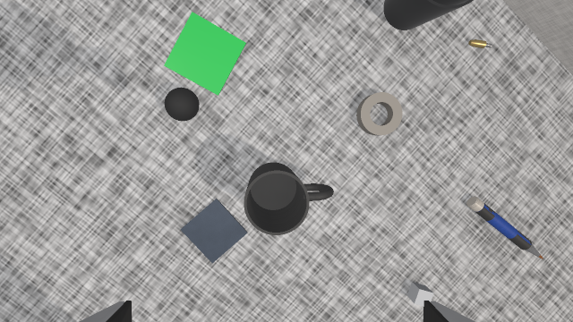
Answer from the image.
The ball at 182,104 is at a depth of 0.383 metres.
The z-distance from the camera to the marker at 501,225 is 0.454 metres.
Along the camera's viewing axis, the tile at 214,231 is 0.437 metres out.
